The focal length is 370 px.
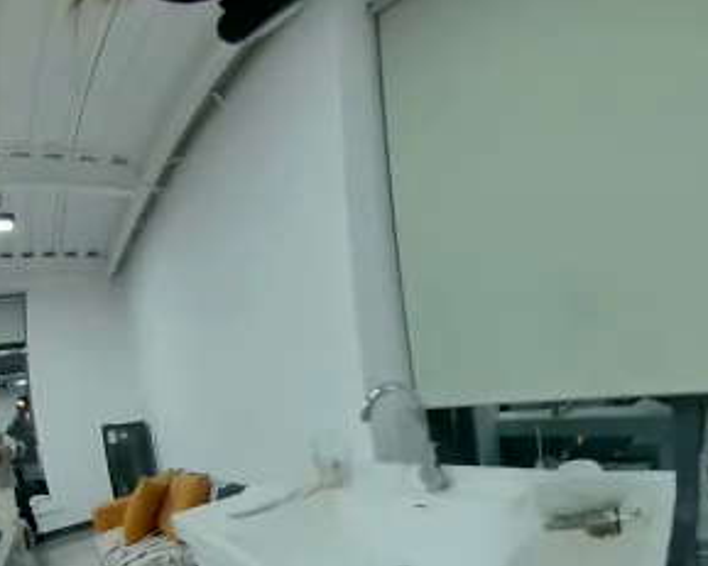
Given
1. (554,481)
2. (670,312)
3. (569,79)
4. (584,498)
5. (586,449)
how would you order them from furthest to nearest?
1. (586,449)
2. (569,79)
3. (670,312)
4. (554,481)
5. (584,498)

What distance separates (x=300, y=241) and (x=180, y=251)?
1345 mm

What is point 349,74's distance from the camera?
51.83 inches

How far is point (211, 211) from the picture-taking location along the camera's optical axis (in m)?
1.979

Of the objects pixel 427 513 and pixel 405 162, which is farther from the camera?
pixel 405 162

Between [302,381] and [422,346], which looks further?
[302,381]

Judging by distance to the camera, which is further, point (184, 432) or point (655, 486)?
point (184, 432)

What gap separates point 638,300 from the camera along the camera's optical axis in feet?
2.137

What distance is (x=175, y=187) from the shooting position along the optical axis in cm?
255.7

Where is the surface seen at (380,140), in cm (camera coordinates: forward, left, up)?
(133.3, -7.7, 49.1)

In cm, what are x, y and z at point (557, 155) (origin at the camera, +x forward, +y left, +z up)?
(84.9, -47.0, 34.2)

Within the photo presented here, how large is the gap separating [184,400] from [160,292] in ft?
2.698

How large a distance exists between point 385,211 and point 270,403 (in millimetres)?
807

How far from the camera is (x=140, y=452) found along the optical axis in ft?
9.620

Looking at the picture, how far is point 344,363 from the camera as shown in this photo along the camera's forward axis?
108.5 cm

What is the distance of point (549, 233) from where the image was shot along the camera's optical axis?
83.5cm

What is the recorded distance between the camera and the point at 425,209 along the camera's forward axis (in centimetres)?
114.7

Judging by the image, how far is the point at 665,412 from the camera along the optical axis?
92.6cm

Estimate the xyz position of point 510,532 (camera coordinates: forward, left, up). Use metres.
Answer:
(0.495, -0.256, -0.422)

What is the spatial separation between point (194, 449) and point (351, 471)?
156.0cm

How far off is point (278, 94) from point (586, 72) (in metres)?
1.174

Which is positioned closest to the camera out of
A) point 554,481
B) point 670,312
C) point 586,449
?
point 554,481

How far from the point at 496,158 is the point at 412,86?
1.525ft
